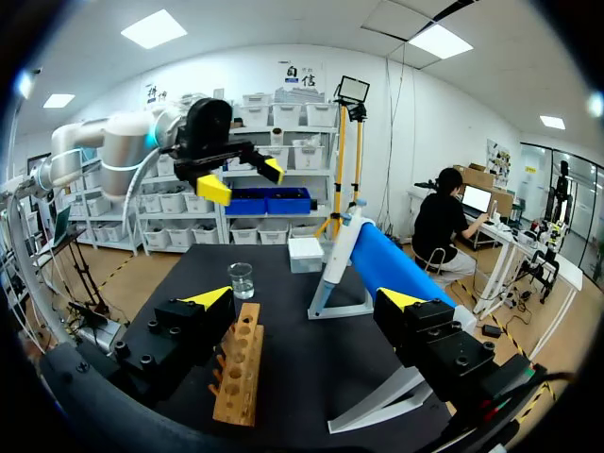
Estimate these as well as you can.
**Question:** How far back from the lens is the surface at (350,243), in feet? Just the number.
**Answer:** 1.0

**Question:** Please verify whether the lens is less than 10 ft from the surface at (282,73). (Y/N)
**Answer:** Y

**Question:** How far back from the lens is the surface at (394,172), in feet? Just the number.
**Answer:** 8.1

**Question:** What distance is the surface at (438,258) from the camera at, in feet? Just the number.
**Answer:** 4.1

